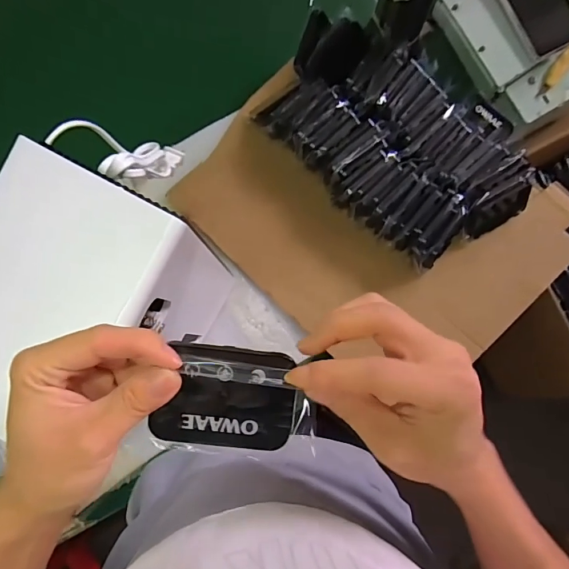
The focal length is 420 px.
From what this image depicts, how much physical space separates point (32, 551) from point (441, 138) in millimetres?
631

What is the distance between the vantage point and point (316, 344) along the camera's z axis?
9.62 inches

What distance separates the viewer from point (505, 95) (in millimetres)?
677

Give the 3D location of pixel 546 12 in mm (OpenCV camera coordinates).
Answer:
(359, -370, 655)

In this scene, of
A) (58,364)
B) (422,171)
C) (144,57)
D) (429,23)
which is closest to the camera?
(58,364)

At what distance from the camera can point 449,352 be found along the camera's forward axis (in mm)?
236

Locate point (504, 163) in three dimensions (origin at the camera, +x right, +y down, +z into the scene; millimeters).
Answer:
(287, -155, 598)

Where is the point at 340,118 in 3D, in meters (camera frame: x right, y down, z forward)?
(0.073, -0.222, 0.609)

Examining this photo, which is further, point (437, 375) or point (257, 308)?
point (257, 308)

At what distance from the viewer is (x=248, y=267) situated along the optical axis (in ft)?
2.173

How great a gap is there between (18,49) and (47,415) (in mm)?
851

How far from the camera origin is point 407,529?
13.83 inches

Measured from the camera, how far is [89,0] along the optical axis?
81.6 cm

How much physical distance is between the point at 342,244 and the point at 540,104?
350 millimetres

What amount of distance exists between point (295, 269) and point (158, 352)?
45.1 centimetres

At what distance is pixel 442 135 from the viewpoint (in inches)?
23.94

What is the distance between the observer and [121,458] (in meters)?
0.611

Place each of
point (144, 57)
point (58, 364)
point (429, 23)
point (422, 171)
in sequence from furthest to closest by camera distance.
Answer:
point (144, 57) > point (429, 23) > point (422, 171) > point (58, 364)

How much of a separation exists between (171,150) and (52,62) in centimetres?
51.1

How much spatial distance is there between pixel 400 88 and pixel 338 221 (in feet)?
0.619

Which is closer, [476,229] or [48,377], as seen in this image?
[48,377]

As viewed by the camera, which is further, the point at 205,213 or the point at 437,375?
the point at 205,213

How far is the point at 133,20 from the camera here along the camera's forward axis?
861 mm
